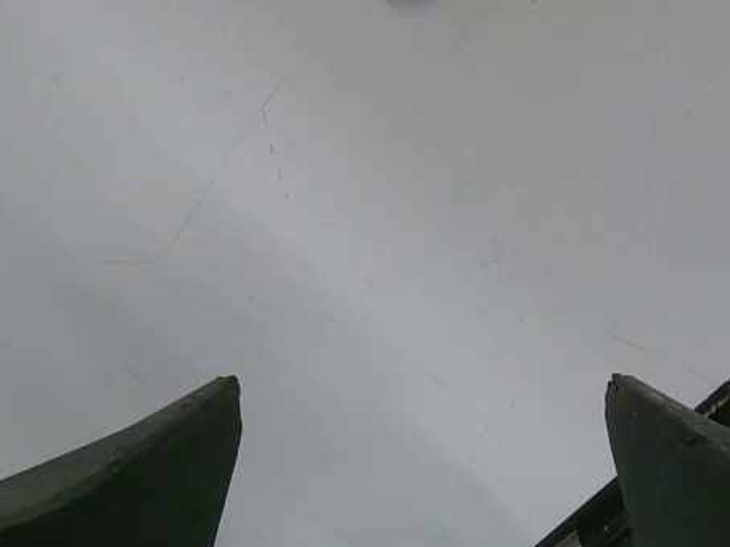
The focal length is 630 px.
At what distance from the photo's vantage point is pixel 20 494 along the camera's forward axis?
0.084 m

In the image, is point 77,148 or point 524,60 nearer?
point 524,60

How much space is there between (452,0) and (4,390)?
37.9 centimetres

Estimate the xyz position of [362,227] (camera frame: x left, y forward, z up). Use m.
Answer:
(0.001, 0.377, 0.027)

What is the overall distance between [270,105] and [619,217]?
210mm

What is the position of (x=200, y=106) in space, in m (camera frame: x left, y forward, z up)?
(0.095, 0.383, 0.096)

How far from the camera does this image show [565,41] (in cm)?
33.9

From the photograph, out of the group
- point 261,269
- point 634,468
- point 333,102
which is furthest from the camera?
point 261,269

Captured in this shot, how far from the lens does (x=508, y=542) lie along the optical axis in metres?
0.394

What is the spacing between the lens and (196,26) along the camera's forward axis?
375mm

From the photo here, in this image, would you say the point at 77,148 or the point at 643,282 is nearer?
the point at 643,282

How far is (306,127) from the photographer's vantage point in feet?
1.225

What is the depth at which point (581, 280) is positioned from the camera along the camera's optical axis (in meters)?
0.358

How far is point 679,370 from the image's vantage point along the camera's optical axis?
356mm

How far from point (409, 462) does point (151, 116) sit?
0.262 m

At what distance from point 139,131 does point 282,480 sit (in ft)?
0.771

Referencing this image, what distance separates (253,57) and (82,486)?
0.324 meters

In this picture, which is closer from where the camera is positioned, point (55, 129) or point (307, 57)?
point (307, 57)

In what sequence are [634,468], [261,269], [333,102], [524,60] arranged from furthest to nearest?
[261,269] → [333,102] → [524,60] → [634,468]

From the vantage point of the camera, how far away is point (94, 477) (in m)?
0.090

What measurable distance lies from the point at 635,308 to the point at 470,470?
145 mm

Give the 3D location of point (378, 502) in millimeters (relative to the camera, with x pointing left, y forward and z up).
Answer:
(-9, 405, -151)

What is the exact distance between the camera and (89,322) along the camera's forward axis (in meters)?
0.420
